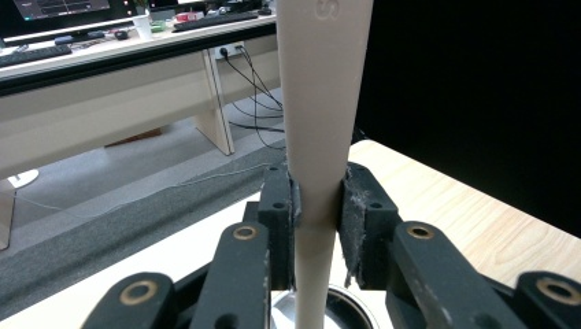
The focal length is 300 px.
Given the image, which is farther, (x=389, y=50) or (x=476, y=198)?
(x=389, y=50)

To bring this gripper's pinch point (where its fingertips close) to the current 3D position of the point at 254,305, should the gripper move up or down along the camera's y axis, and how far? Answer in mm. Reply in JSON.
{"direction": "down", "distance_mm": 17}

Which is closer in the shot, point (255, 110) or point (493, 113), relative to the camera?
point (493, 113)

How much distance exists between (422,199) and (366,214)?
0.486m

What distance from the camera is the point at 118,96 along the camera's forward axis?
125.6cm

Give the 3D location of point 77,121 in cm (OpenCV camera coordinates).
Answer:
(-87.7, -17.9, 121.4)

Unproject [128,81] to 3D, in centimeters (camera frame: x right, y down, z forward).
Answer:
(-68.8, -35.2, 125.1)

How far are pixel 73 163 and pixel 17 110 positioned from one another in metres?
0.734

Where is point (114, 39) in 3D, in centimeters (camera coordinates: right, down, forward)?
(-79.5, -56.7, 133.0)

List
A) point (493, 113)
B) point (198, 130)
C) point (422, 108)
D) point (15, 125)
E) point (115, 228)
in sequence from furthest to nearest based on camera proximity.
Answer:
point (198, 130)
point (115, 228)
point (15, 125)
point (422, 108)
point (493, 113)

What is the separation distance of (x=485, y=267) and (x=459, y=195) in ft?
0.482

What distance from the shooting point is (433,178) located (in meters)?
0.556

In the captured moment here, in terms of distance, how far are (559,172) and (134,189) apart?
1662 millimetres

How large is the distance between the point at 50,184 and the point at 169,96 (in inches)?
34.77

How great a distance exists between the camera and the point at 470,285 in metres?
0.056

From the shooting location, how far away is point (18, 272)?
1.147 metres

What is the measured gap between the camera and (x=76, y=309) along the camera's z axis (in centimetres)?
38.9

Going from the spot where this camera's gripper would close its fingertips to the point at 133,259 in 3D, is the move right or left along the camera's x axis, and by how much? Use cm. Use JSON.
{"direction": "left", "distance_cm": 24.8}

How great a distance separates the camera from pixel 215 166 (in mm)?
1656

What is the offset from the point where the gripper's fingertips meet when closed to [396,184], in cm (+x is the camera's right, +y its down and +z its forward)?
(18.6, 2.9, 43.6)

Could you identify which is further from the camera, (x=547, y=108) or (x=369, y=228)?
(x=547, y=108)

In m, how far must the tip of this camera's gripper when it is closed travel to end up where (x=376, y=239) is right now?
0.039

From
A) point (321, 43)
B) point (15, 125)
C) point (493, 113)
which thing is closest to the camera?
point (321, 43)

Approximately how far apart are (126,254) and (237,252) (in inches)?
53.00

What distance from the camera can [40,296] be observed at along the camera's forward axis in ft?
3.472

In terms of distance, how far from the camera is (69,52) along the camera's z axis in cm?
112.7

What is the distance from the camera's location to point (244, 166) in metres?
1.643
